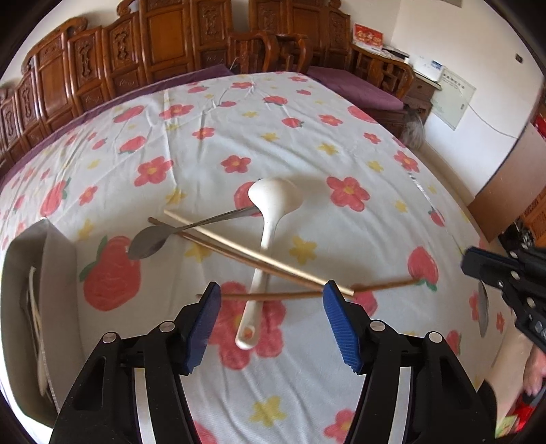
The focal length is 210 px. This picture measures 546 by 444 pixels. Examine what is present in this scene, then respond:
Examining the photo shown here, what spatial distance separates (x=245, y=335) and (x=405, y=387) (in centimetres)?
15.3

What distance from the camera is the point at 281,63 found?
0.659 m

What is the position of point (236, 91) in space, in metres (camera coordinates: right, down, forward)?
(-0.078, -0.306, 0.378)

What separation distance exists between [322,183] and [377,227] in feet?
0.265

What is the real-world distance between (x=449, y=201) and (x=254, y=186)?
319mm

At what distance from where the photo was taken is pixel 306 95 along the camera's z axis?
0.393m

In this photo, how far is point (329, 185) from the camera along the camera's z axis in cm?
23.5

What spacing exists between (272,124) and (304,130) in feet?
0.170

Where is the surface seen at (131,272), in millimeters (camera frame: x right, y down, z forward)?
(-129, 37, 159)

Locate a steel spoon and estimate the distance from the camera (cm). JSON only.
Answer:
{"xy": [150, 239], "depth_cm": 17.8}

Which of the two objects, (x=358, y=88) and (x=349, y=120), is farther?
(x=358, y=88)

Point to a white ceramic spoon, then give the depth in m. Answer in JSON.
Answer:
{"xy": [270, 219], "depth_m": 0.185}

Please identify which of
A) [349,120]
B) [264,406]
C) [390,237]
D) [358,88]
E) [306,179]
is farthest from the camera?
[358,88]

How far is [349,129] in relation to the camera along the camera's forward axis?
1.053 ft

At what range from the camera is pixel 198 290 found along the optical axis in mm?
159

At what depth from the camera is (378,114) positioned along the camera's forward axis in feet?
2.542

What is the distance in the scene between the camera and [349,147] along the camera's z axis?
28.5 cm

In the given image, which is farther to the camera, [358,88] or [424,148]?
[424,148]

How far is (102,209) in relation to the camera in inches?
7.57

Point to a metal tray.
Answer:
(51, 273)
